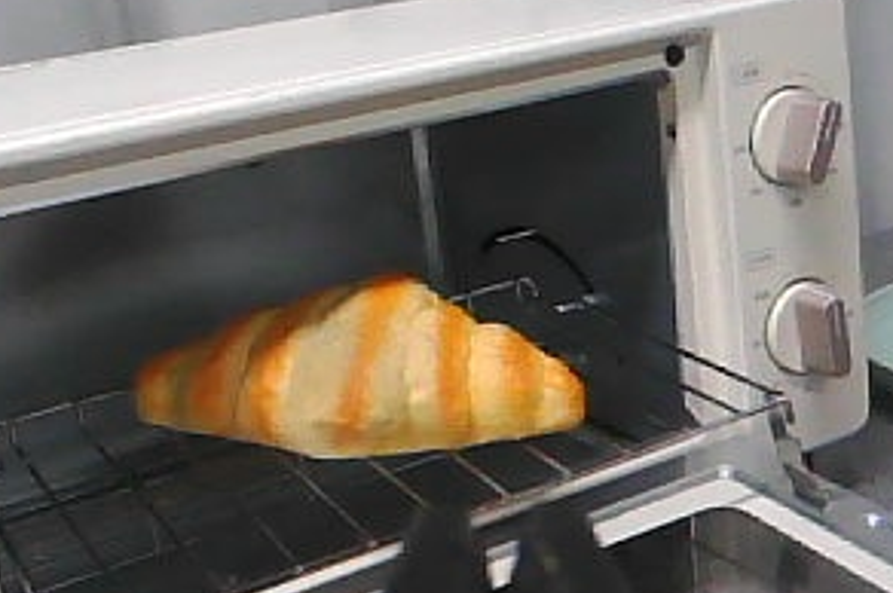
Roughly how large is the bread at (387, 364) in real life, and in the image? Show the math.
True size ≈ 14.5 cm
Edge pixels: (134, 389), (539, 350)
Apparent size = √((539 - 134)² + (389 - 350)²) = 407 px
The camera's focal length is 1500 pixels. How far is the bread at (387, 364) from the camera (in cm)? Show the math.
Distance = focal length × true size / apparent size = 1500 × 14.5 / 407 = 53.4 cm
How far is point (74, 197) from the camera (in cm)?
42.7
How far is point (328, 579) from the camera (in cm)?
49.1
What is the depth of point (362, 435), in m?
0.486
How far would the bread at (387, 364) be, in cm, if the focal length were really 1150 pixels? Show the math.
Distance = focal length × true size / apparent size = 1150 × 14.5 / 407 = 41.0 cm
